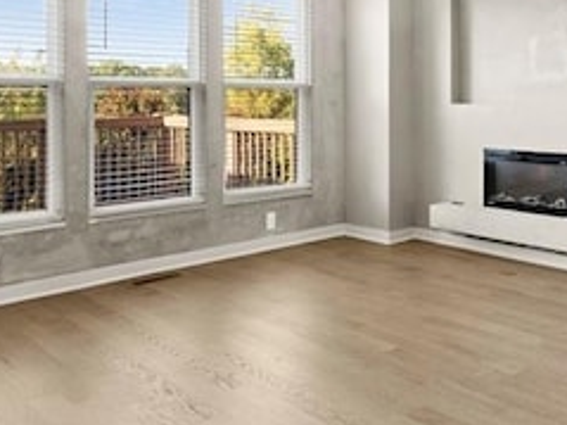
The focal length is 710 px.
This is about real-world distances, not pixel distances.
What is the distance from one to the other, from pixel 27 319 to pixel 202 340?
1.06 meters

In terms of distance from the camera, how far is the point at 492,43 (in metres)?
5.37

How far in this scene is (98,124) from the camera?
15.3 feet

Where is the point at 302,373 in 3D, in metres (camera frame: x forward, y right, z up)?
(3.23, 0.08, -0.68)

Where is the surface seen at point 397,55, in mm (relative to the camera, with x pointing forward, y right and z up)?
(5717, 942, 1304)

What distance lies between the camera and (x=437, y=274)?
4938 mm

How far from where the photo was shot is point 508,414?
9.28ft

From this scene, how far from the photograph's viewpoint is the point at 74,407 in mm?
2913

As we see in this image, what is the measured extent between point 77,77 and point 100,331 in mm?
1613

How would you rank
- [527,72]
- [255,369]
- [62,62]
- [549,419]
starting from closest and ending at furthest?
[549,419], [255,369], [62,62], [527,72]

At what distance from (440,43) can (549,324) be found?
260cm

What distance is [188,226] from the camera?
5.16 m

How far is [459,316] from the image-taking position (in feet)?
13.1

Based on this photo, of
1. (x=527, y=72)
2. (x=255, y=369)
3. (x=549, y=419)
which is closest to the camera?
(x=549, y=419)

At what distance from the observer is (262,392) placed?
9.94ft

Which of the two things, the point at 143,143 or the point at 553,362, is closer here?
the point at 553,362

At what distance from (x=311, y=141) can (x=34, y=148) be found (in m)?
2.37

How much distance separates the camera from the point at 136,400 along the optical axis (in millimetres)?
2973

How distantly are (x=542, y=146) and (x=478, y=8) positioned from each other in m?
1.22

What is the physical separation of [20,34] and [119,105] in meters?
0.83

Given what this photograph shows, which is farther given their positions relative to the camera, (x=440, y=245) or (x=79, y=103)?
(x=440, y=245)

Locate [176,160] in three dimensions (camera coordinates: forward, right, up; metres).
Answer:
(5.15, -0.77, 0.40)
